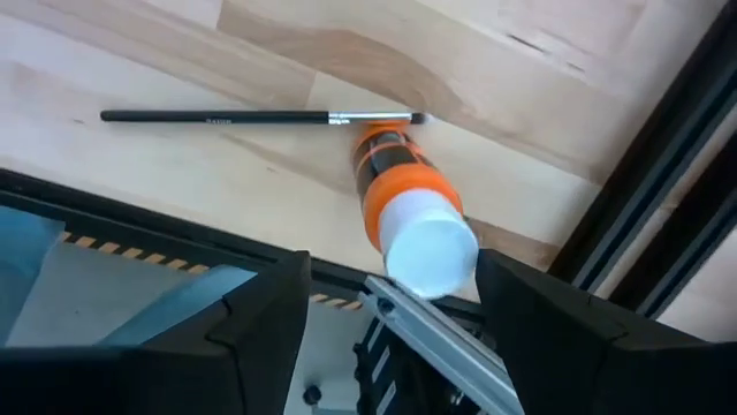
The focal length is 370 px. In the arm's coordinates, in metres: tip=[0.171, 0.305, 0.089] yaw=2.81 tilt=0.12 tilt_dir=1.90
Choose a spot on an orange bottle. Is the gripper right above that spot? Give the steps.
Orange bottle: pixel (410, 213)
Spot straight below the gripper: (402, 268)
Offset right in the image ≈ 0.003 m
Offset up in the image ≈ 0.015 m
Image right, in the arm's axes = (cos(yaw), sin(yaw)) = (cos(2.81), sin(2.81)) = (-0.946, 0.326)
Image up, in the arm's axes = (-sin(yaw), cos(yaw)) = (-0.326, -0.946)
Move = offset right × image right + offset up × image up = 0.003 × (-0.946, 0.326) + 0.015 × (-0.326, -0.946) = (-0.008, -0.013) m
Target = tip + move = (0.171, 0.305) + (-0.008, -0.013) = (0.163, 0.292) m
Length of the move = √((-0.008)² + (-0.013)²) = 0.015 m
Lined up (within 0.02 m)? 0.015 < 0.02, so yes
